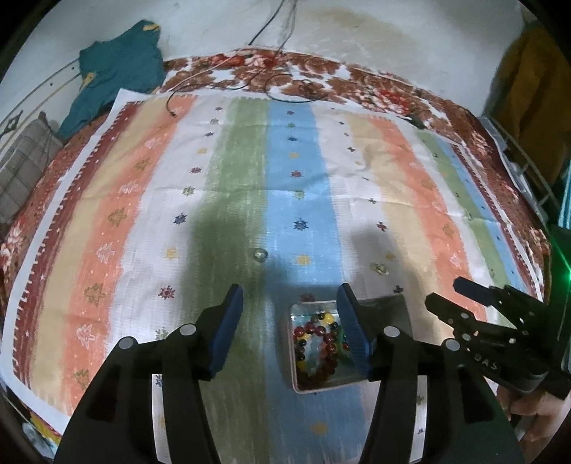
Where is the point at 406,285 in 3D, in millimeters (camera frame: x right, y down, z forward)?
(185, 79, 307)

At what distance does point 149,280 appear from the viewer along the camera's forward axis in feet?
0.827

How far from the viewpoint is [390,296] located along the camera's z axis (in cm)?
23.4

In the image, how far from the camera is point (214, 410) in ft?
0.588

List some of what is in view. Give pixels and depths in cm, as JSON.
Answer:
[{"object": "striped cloth", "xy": [249, 178], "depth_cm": 37.9}]

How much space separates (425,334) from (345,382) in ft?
0.541

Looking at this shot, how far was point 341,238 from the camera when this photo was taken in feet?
1.114

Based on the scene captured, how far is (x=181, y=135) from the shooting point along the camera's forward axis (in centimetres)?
42.1

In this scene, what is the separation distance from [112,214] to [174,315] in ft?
0.736

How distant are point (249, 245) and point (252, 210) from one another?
0.211ft

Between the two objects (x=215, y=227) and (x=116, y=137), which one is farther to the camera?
(x=116, y=137)

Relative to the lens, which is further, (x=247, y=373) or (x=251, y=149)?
(x=251, y=149)

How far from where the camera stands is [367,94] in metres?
0.680

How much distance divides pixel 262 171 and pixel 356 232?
0.202 metres

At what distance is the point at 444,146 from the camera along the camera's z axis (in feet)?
2.086

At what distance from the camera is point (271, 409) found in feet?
0.633

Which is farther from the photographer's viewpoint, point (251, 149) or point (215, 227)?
point (251, 149)

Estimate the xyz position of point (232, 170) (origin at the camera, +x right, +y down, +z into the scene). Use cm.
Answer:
(-10.6, -12.0, 38.4)
